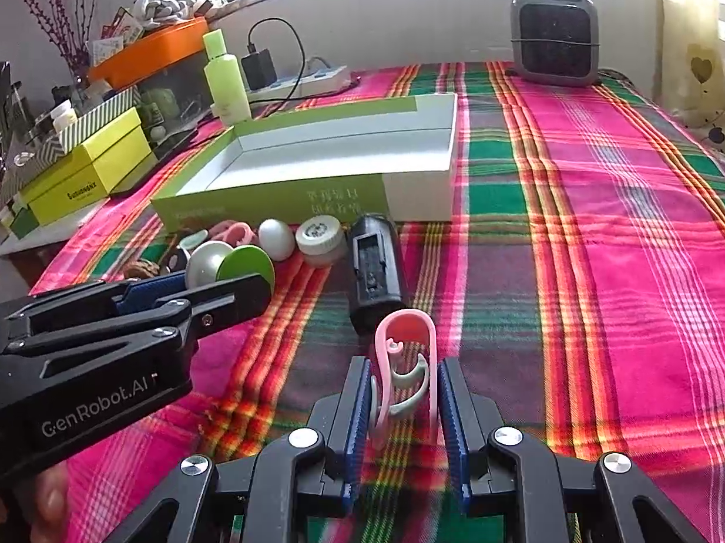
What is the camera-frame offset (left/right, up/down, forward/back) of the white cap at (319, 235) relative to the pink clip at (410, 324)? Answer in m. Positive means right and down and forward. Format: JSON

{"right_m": -0.049, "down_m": -0.041, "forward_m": 0.069}

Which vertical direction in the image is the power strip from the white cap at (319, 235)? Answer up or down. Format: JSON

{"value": "up"}

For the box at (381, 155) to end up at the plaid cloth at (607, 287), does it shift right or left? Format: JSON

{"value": "right"}

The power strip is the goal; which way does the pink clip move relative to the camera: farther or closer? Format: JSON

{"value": "farther"}

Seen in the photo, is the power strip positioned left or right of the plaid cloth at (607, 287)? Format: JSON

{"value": "left"}

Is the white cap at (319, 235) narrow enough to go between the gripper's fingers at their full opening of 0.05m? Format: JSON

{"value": true}

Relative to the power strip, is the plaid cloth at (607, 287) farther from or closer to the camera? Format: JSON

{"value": "closer"}

